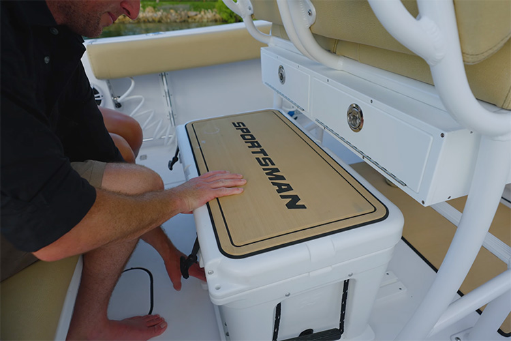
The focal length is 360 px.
Seen from the camera, the cooler lid at (276, 185) lies at a depth of 1040 millimeters.
The cooler latch at (189, 260) sits 990 millimeters from the camera.
Given the spot at (369, 211) and the tan vinyl seat cushion at (172, 52), the farther one from the lens is the tan vinyl seat cushion at (172, 52).
The camera sees the spot at (283, 222) at a depth of 902 millimeters.
